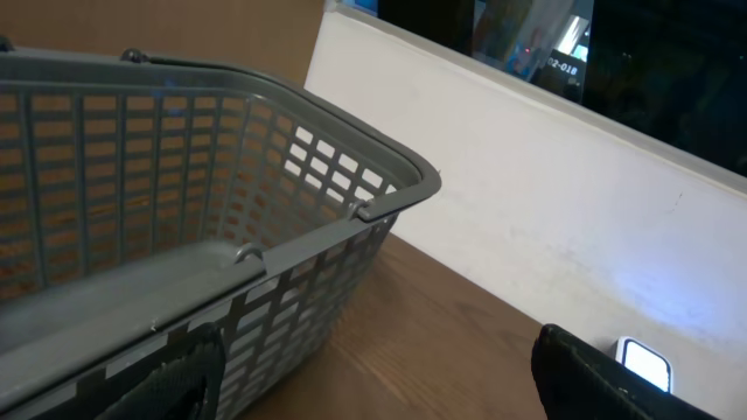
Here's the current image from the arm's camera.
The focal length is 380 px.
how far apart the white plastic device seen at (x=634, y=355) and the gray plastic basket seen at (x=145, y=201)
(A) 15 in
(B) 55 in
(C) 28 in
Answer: (C)
